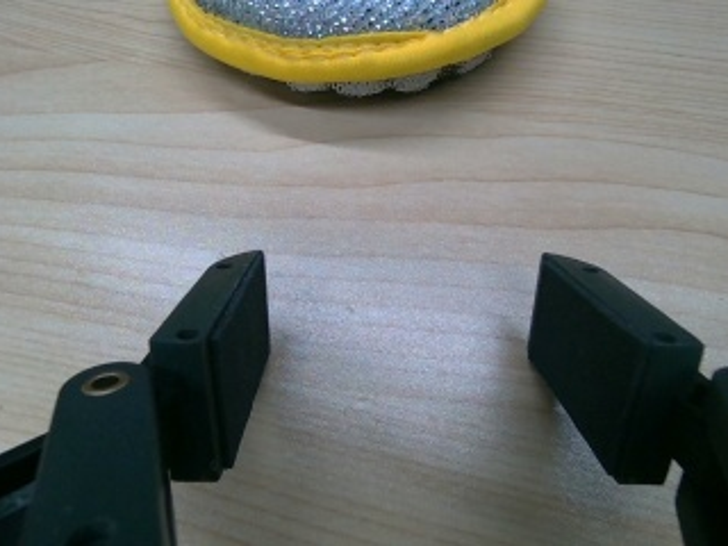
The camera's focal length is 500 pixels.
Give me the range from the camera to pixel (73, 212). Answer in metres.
Estimated at 0.12 metres.

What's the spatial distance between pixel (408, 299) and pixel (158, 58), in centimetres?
My estimate is 11 centimetres.

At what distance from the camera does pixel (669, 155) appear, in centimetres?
The camera is 14 centimetres from pixel (669, 155).

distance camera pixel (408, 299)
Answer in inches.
Pixel (408, 299) sits about 4 inches away.

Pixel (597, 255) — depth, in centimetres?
Looks like 12 centimetres.

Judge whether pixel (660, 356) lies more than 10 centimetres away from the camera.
no

